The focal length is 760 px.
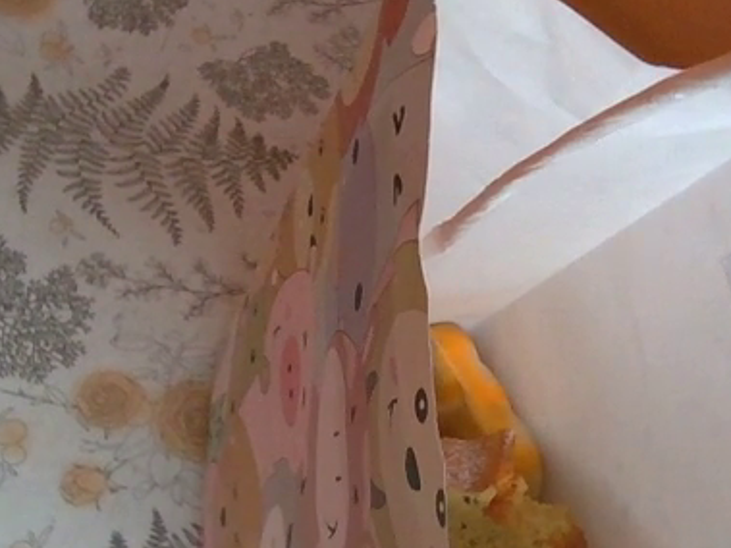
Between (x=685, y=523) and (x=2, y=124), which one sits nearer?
(x=685, y=523)

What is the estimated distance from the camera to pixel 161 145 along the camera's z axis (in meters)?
0.416

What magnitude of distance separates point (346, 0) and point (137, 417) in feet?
0.974

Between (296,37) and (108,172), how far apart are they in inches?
5.83

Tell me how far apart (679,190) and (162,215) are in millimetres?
267

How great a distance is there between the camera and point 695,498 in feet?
0.761

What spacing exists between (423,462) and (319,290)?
0.090m

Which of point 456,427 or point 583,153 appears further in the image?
point 456,427

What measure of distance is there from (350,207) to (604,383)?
14.3 centimetres

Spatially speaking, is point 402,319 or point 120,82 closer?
point 402,319

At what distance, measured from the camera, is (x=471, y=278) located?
11.29 inches

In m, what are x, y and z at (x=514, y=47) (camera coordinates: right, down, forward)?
(0.033, -0.051, 0.171)

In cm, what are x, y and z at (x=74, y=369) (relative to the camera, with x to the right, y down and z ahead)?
(-13.4, 4.5, 35.6)

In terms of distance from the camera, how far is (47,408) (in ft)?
1.134

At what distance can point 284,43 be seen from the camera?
0.470m

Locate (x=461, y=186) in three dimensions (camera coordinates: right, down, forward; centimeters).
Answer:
(2.8, -2.5, 21.5)

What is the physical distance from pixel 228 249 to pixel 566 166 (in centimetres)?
23.8

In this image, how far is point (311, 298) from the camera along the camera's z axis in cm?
20.8

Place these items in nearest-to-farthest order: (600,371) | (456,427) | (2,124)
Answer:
(600,371), (456,427), (2,124)

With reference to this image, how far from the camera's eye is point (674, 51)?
58.7cm

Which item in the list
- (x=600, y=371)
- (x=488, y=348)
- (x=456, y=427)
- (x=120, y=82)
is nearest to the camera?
(x=600, y=371)

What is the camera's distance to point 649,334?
0.247 metres

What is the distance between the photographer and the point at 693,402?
0.765 ft
